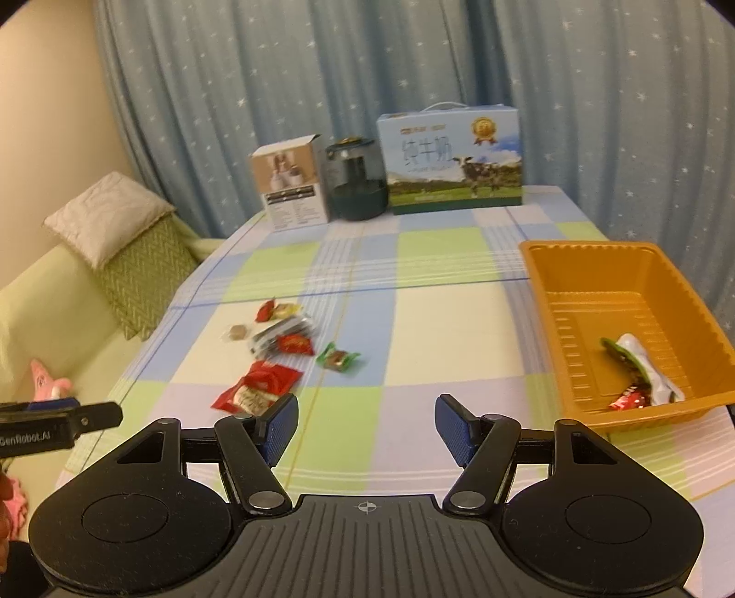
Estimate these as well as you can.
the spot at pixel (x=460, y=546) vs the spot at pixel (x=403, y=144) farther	The spot at pixel (x=403, y=144)
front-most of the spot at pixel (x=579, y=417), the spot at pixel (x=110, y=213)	The spot at pixel (x=579, y=417)
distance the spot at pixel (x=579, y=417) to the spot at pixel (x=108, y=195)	154.5 cm
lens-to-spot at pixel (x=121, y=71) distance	93.6 cm
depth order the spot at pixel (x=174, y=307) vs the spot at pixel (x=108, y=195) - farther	The spot at pixel (x=108, y=195)
